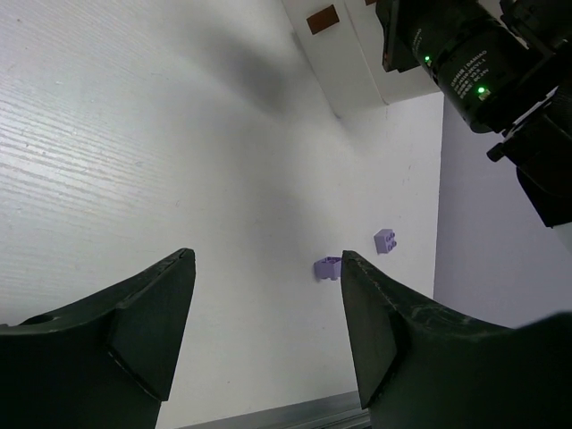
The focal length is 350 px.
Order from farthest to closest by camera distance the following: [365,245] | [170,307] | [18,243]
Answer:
1. [365,245]
2. [18,243]
3. [170,307]

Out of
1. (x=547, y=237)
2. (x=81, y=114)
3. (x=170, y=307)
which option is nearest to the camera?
(x=170, y=307)

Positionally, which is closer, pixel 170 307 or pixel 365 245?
pixel 170 307

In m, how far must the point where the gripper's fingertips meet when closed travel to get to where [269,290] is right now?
0.27

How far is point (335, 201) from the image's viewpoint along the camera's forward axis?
0.51 meters

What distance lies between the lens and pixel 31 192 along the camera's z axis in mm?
243

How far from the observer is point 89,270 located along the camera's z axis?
0.27m

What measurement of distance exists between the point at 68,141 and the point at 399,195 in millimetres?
551

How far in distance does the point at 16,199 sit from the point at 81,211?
0.04m

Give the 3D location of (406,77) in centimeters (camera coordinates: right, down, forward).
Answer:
(15.6, -17.3, 42.9)

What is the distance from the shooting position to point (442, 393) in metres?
0.06

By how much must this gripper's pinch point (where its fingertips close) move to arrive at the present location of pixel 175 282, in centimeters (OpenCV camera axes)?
(-3.1, 0.6, -2.7)

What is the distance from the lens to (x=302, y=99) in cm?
46.0

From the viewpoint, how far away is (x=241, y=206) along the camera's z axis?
38.1 centimetres

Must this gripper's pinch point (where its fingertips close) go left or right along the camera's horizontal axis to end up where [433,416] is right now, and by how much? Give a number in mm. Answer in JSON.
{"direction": "right", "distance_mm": 34}

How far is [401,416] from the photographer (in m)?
0.08

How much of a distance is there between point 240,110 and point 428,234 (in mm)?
541

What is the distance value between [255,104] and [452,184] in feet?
2.09

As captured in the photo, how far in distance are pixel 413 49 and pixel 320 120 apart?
205 millimetres

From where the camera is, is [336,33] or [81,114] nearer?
[81,114]

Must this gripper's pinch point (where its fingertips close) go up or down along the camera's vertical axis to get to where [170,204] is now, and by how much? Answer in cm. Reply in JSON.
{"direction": "up", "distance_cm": 2.9}

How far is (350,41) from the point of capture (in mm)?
423

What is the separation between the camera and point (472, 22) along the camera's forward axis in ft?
0.80

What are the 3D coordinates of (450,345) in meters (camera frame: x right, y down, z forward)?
(0.026, 0.019, 0.052)

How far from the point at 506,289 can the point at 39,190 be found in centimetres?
81.9

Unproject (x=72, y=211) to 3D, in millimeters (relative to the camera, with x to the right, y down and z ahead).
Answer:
(-155, -5, 261)

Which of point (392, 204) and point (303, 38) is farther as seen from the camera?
point (392, 204)
